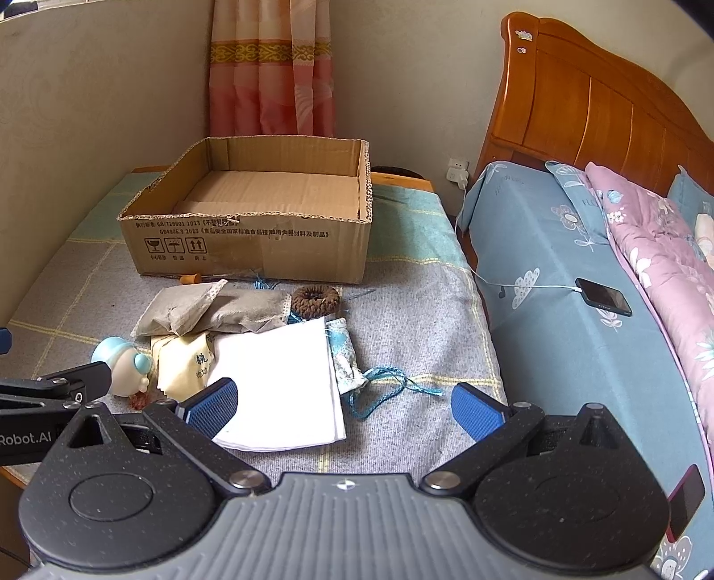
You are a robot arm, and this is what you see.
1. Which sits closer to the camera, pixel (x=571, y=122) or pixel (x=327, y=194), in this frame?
pixel (x=327, y=194)
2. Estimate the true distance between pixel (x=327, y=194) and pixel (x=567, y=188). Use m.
0.90
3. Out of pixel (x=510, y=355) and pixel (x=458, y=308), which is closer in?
pixel (x=458, y=308)
